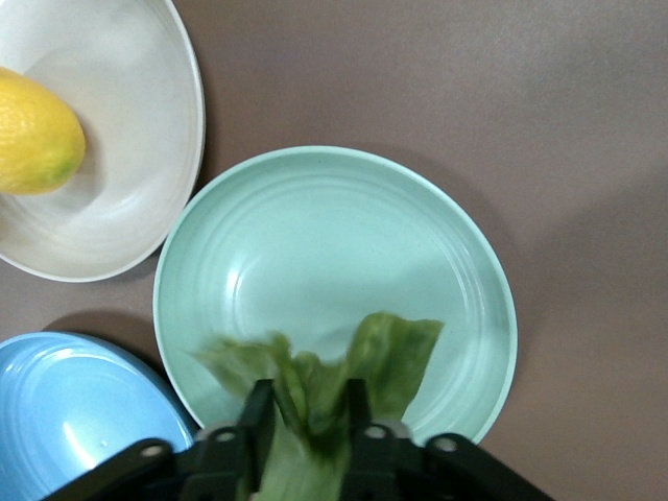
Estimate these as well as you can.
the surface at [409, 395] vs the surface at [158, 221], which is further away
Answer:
The surface at [158, 221]
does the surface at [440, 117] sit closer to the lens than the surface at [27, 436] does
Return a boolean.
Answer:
True
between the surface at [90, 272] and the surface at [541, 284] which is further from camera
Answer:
The surface at [90, 272]
